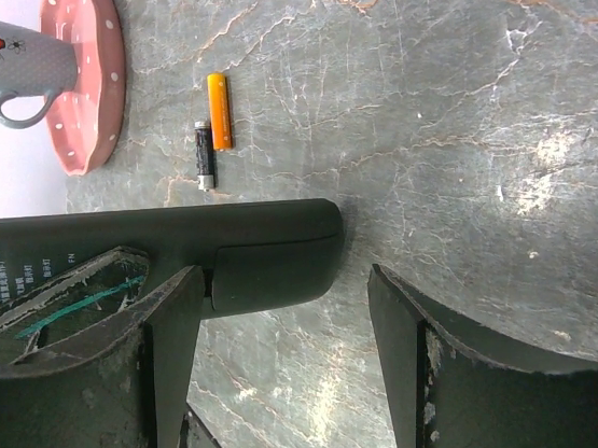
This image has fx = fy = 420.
Prompt: Along the viewing direction, how far away is the surface at (500, 212), in cm? No need to be exact.
Response: 14

Prompt: depth from camera for the surface at (265, 302)
In cm, please. No need to be exact.
Response: 16

Prompt: Is the surface at (592, 116) in front of the surface at (219, 233), as seen from the camera?
Response: Yes.

Prompt: depth from camera for the surface at (230, 290)
In cm, please. No need to be exact.
Response: 15

Prompt: From where the camera sits, does the surface at (590, 223) lie nearer than the surface at (153, 91)?
Response: Yes.

Prompt: Length of the straight line joining the surface at (219, 233) and the surface at (153, 91), in cm? No need to be exact.
Response: 21

